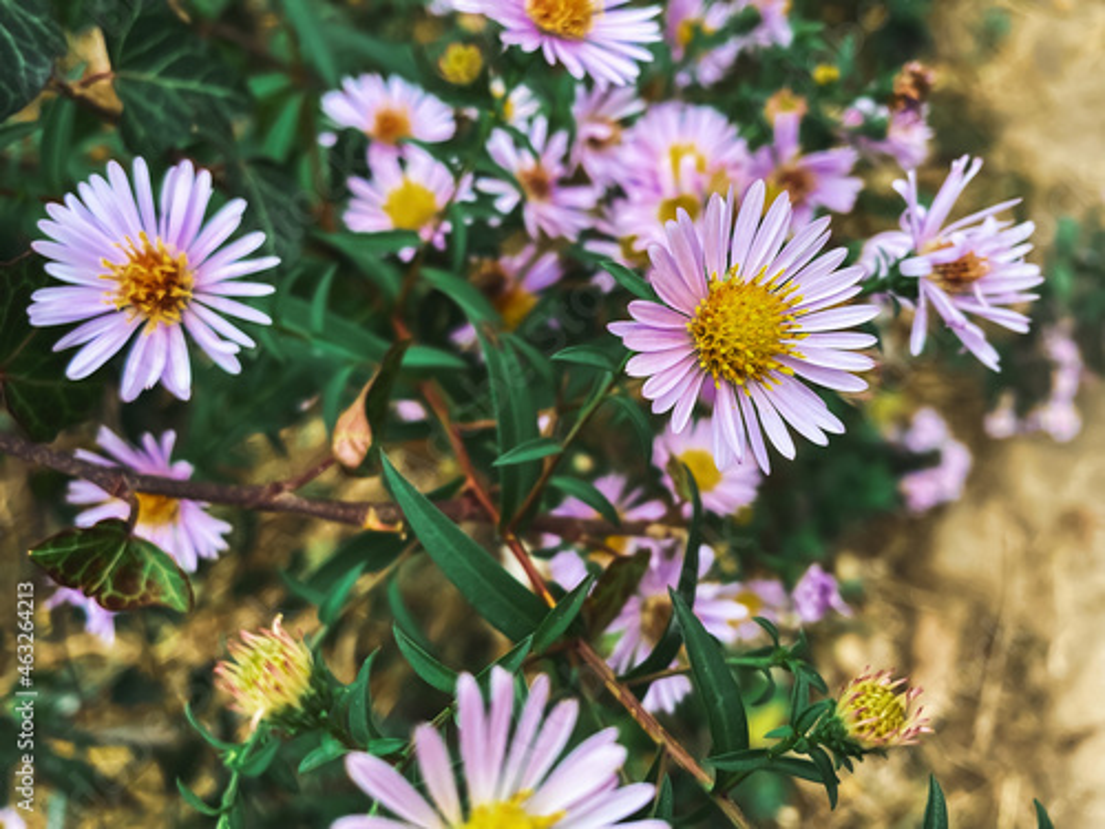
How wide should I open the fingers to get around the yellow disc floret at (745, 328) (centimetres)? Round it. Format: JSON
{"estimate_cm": 1}
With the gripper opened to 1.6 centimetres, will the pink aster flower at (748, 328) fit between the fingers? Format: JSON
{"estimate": false}
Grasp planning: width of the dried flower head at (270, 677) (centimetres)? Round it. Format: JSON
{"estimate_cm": 1}
